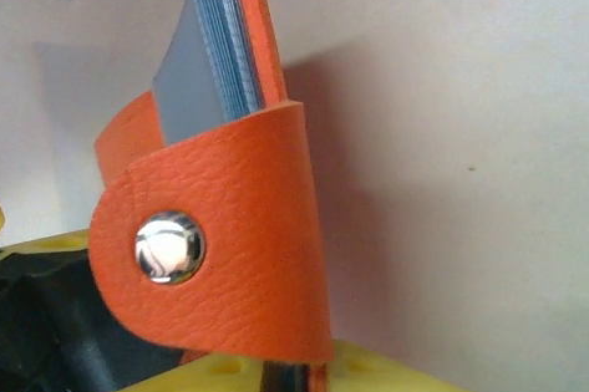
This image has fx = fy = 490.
> Would the silver snap remain out of reach after the fingertips travel 0.06 m straight toward it?
No.
> Would a straight-line move of 0.023 m from the gripper's fingertips be enough to reach the orange card holder at (228, 229)?
No.
